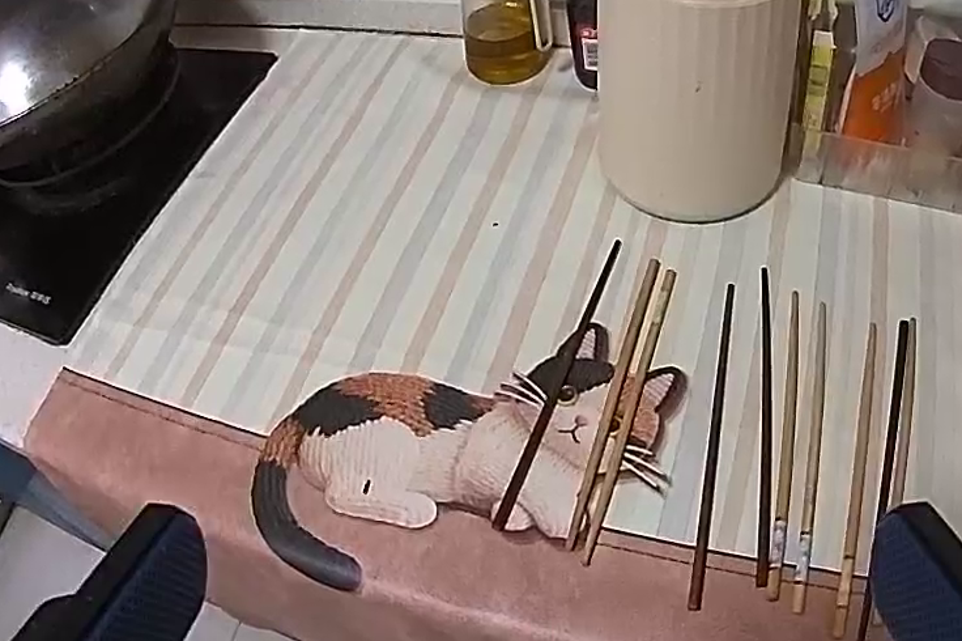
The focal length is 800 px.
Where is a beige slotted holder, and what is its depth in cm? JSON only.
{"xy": [699, 85], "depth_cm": 54.3}
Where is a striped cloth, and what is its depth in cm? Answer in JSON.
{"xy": [374, 223], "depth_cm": 67.9}
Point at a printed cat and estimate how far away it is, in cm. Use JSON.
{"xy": [452, 445], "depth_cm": 54.3}
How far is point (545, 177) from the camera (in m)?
0.696
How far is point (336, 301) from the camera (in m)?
0.628
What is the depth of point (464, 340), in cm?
59.6
